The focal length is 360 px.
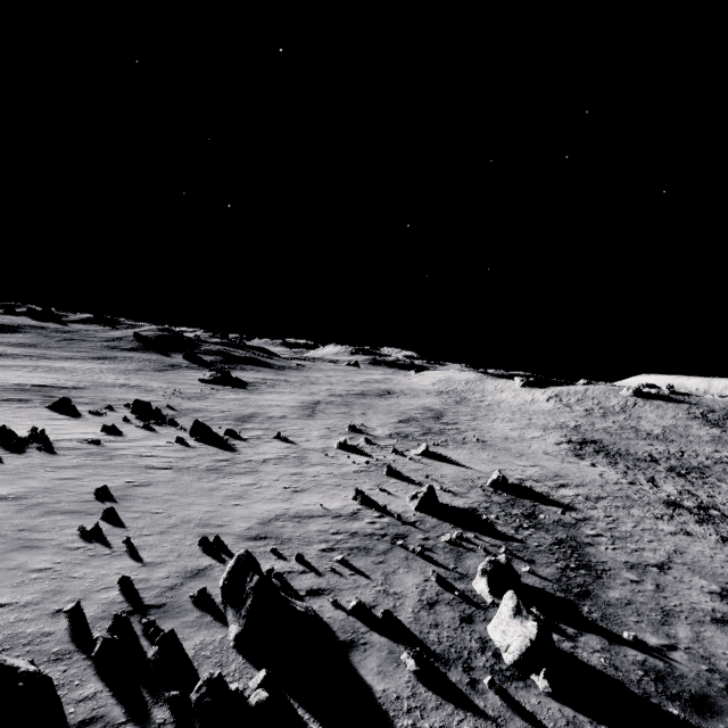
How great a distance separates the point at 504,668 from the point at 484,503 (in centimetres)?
1267

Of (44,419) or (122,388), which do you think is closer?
(44,419)

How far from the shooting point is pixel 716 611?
41.7ft

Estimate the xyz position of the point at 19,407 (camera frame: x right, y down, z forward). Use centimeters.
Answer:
(-2752, 350, 2911)

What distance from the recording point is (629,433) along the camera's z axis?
5053 centimetres

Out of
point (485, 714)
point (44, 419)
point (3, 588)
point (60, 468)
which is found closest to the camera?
point (485, 714)

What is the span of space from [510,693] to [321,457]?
18.8 m

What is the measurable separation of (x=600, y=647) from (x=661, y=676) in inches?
50.6

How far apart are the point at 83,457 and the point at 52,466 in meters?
2.09

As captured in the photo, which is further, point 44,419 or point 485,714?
point 44,419

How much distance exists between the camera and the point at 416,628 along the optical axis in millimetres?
8922

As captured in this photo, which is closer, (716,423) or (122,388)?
(122,388)

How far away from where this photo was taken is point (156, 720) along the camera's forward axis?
5312 millimetres

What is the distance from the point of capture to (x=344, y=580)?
34.1ft

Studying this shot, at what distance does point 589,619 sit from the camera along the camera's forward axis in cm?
1081

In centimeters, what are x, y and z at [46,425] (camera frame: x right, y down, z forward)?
(-2115, 412, 2422)

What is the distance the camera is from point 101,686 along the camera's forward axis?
18.5ft

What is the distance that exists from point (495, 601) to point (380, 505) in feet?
24.6

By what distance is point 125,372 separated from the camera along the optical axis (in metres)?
62.6

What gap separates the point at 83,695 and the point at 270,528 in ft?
24.9

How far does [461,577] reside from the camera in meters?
12.1

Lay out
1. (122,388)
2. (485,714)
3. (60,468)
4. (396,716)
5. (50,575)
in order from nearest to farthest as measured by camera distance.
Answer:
(396,716) → (485,714) → (50,575) → (60,468) → (122,388)

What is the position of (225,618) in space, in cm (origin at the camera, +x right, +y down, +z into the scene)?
(-296, 544, 779)
